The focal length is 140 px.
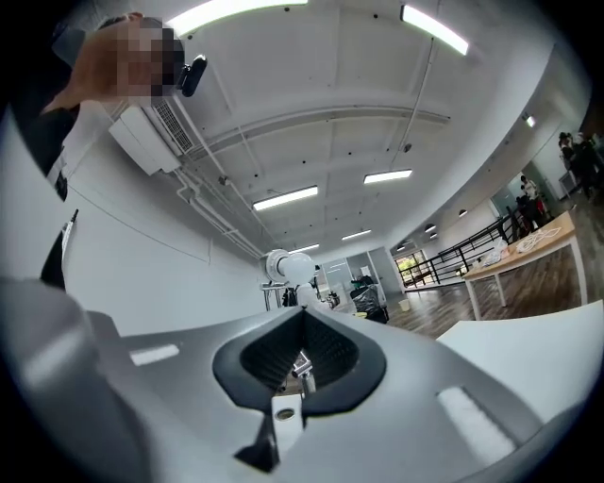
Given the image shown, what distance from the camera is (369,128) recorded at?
7.389 ft

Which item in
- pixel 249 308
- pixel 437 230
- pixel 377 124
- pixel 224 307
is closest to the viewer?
pixel 377 124

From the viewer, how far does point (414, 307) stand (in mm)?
2977

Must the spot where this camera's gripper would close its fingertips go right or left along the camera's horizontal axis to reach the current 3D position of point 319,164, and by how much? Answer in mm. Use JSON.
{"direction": "right", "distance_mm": 318}

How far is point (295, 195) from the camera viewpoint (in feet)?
8.180

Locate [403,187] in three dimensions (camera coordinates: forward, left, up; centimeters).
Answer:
(411.9, -333.9, 173.1)

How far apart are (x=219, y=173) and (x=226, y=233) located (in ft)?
4.134

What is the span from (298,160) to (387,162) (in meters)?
2.354

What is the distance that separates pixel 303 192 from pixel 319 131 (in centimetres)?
118.0

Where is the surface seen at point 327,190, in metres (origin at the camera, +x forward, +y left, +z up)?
(3.818, -0.600, 1.340)

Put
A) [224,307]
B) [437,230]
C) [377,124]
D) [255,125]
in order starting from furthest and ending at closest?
1. [437,230]
2. [224,307]
3. [377,124]
4. [255,125]

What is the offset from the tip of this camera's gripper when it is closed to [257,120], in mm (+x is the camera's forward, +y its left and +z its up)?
(1522, 688, 1745)

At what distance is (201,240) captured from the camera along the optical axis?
2532mm

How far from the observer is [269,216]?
4.298m

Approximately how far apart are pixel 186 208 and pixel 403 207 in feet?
20.737

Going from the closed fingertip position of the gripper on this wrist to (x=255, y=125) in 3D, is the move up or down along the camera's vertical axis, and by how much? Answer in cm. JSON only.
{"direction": "up", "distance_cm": 160.7}

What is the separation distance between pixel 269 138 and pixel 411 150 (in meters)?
3.370

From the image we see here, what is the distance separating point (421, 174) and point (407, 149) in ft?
7.108

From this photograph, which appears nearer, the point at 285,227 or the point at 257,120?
the point at 257,120

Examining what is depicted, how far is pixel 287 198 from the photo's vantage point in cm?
249.4

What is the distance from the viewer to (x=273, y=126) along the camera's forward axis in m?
1.822

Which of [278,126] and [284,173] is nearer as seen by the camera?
[278,126]

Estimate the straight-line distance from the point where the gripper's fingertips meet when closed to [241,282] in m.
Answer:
4.175

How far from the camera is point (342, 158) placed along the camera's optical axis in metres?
2.910

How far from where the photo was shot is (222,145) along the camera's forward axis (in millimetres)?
1820

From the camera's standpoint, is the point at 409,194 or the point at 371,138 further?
the point at 409,194

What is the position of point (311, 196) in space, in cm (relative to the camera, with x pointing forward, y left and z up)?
(392.3, -18.1, 117.3)
